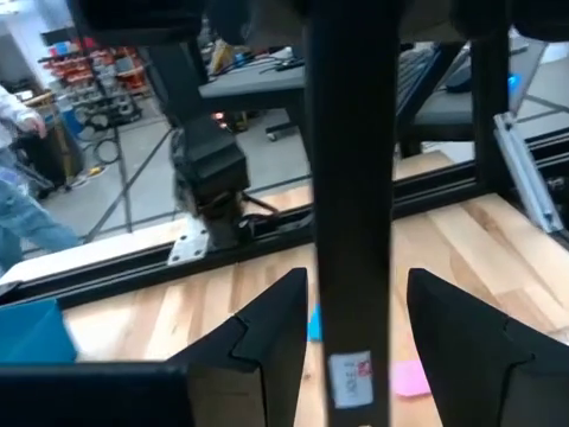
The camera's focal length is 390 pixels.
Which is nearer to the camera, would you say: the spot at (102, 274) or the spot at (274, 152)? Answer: The spot at (102, 274)
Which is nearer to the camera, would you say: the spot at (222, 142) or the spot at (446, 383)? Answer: The spot at (446, 383)
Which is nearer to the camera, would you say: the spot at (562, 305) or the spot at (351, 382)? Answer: The spot at (351, 382)
